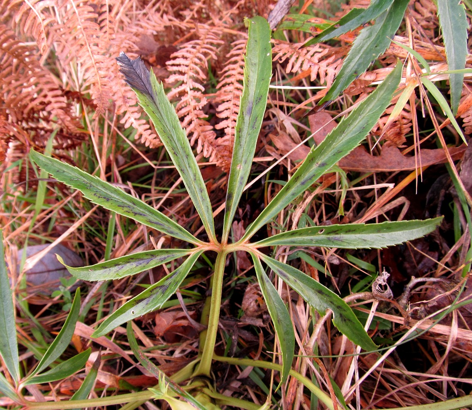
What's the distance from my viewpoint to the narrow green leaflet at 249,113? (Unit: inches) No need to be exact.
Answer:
9 in.
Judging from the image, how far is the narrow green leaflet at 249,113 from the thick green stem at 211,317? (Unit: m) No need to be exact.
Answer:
0.12 m.
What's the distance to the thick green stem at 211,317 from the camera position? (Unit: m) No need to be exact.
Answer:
0.23 m.
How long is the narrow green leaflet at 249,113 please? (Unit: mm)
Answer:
123 mm.
